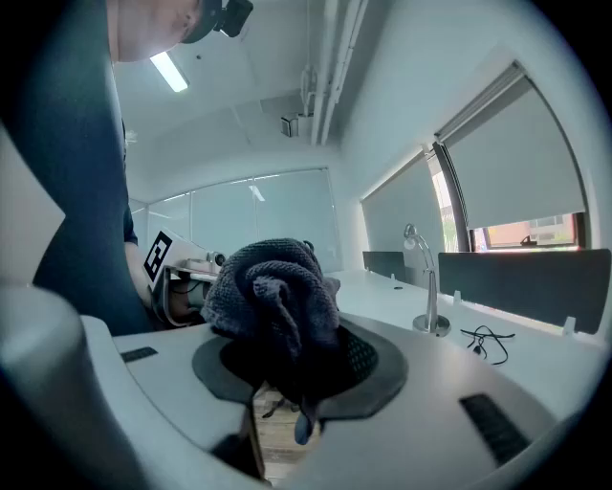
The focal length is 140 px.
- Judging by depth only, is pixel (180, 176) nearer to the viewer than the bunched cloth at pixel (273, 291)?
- No.
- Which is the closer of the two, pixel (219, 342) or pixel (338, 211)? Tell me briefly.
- pixel (219, 342)
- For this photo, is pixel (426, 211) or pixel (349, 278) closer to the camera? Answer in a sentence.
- It looks like pixel (426, 211) is nearer.
